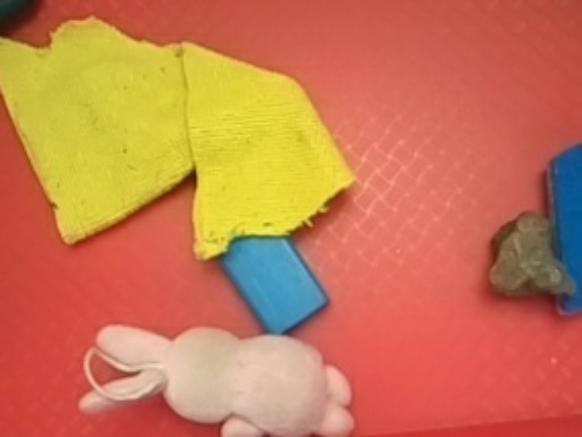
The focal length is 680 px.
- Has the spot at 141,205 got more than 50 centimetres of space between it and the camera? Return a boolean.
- false
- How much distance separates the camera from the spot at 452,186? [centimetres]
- 32.0 centimetres
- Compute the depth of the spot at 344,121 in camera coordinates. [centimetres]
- 33.0 centimetres
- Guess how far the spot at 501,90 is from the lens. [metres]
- 0.328 metres
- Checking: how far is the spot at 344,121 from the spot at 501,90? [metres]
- 0.078 metres
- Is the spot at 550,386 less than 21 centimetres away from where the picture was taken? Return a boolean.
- false
